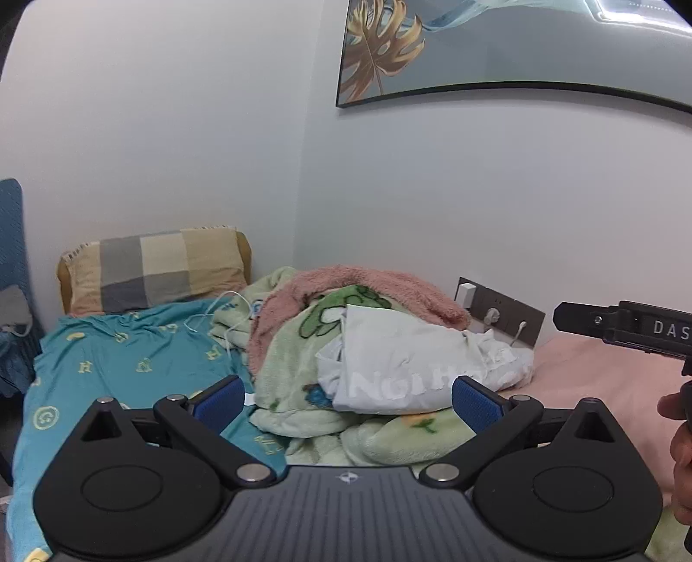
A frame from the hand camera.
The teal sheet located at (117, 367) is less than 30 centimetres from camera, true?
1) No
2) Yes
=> 1)
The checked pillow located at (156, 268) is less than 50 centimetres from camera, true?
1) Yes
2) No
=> 2)
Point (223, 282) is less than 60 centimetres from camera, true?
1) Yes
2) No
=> 2)
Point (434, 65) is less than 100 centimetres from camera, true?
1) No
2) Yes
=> 2)
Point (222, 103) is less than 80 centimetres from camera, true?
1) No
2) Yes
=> 1)
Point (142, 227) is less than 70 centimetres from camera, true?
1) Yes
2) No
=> 2)
